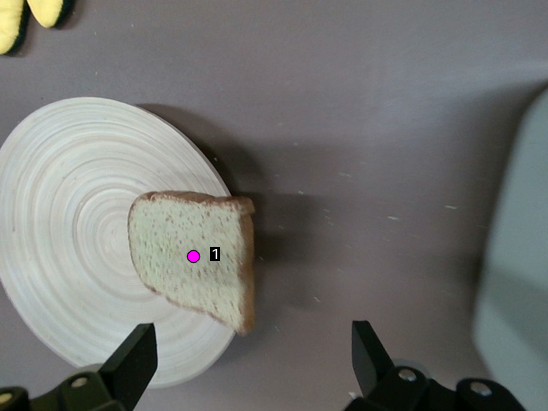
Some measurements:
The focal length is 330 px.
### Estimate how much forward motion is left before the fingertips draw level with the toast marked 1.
5.5 inches along the approach axis.

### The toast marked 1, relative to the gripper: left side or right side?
The toast marked 1? left.

